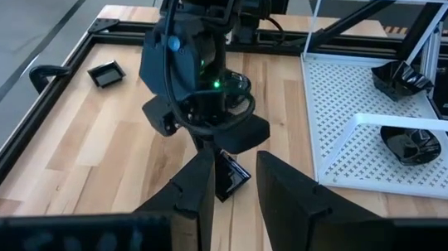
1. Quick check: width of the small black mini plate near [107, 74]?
About 60 millimetres.
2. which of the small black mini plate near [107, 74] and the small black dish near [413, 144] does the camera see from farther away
The small black mini plate.
